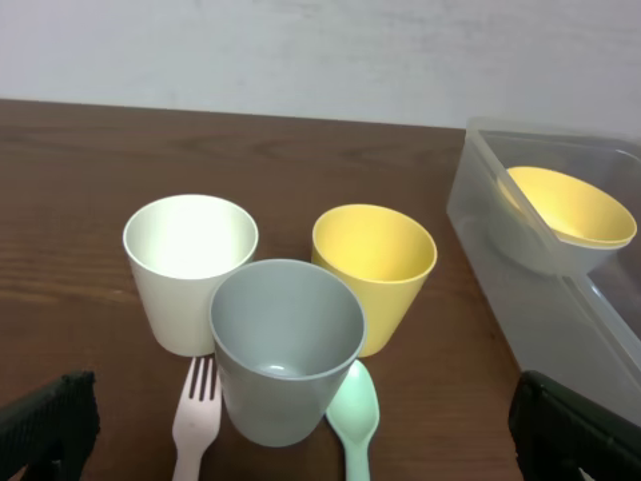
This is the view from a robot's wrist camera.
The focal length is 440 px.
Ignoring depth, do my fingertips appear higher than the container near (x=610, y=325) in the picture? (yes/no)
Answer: No.
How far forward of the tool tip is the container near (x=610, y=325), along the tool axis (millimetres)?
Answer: Approximately 105 millimetres.
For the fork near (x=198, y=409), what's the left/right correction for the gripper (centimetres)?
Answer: Just about 5.8 centimetres left.
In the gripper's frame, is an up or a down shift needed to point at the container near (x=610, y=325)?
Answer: Move down.
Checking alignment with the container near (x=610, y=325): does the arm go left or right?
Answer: Right, that's it.
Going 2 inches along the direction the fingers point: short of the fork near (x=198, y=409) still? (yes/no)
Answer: Yes
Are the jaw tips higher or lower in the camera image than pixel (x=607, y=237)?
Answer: In the camera image, the jaw tips appear lower than pixel (x=607, y=237).
